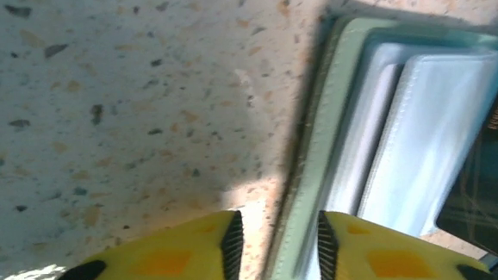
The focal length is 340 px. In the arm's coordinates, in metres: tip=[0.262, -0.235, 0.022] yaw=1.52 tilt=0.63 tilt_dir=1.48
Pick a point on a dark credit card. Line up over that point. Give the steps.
Dark credit card: at (493, 208)
Where the gripper would land: (255, 200)
Error right in the image ~ 0.101 m
Error up in the image ~ -0.036 m
Image right, in the arm's axes = (cos(yaw), sin(yaw)) = (cos(1.52), sin(1.52)) = (0.051, 0.999)
Image up, in the arm's axes = (-sin(yaw), cos(yaw)) = (-0.999, 0.051)
Move = error right * image right + error up * image up = 0.101 * (0.051, 0.999) + (-0.036) * (-0.999, 0.051) = (0.041, 0.099) m
Goal = tip + move = (0.262, -0.235) + (0.041, 0.099) = (0.303, -0.136) m
Distance to move = sqrt(0.041**2 + 0.099**2) = 0.107 m
Already lined up (within 0.02 m)? 0.107 >= 0.02, so no
